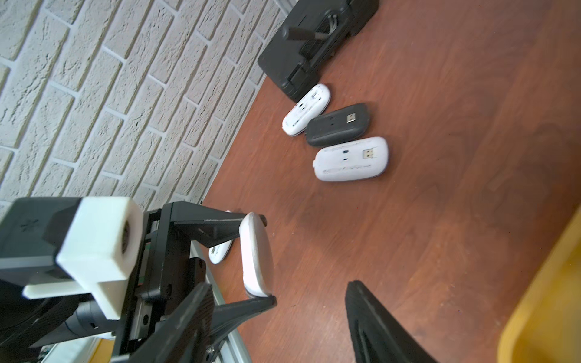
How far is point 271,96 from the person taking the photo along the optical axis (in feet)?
1.731

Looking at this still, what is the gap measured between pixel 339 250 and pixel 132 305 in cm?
23.5

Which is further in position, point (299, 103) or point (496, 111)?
point (299, 103)

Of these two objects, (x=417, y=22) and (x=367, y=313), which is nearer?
(x=367, y=313)

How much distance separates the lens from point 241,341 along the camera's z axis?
0.340 m

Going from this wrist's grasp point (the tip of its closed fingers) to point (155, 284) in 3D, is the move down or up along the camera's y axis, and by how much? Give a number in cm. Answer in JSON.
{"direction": "down", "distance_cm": 2.4}

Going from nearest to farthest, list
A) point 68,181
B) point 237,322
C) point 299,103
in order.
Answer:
1. point 237,322
2. point 299,103
3. point 68,181

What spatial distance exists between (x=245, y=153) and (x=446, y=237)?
424 millimetres

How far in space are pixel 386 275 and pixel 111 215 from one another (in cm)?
26.6

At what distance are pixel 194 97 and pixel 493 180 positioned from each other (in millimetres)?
636

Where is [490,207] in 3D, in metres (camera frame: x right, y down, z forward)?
(0.206, 0.027, 0.199)

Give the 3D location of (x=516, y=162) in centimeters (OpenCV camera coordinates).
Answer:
(23.0, -1.4, 19.8)

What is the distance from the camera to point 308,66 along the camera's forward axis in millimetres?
403

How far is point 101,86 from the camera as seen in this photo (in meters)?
0.465

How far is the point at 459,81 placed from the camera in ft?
0.835

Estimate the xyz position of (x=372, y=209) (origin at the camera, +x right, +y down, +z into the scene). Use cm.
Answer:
(12.4, 3.9, 27.5)

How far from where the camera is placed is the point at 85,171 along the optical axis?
0.497m

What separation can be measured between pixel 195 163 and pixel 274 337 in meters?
0.503

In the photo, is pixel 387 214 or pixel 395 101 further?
pixel 395 101

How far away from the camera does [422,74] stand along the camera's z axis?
28.8 cm

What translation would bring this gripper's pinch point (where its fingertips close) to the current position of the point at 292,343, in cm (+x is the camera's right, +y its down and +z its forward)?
(1.7, 16.6, 19.1)

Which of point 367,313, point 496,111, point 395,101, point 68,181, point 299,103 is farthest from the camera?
point 68,181

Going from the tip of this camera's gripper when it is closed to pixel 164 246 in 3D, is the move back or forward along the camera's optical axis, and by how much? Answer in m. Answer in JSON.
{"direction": "forward", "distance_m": 0.072}

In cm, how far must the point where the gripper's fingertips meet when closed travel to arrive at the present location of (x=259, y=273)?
5.7

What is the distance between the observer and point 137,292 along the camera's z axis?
151 millimetres

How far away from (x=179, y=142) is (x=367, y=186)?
20.99 inches

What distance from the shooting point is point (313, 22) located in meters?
0.403
